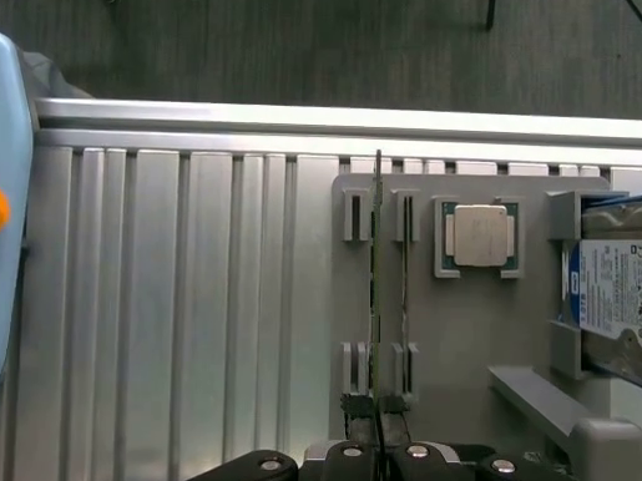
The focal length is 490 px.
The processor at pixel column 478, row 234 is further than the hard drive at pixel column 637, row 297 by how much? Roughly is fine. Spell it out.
eight centimetres
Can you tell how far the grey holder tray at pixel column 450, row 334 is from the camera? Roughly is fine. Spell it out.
thirty-six centimetres
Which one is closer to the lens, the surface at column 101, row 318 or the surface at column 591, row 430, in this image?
the surface at column 591, row 430
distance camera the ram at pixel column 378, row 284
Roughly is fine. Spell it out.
thirty-six centimetres
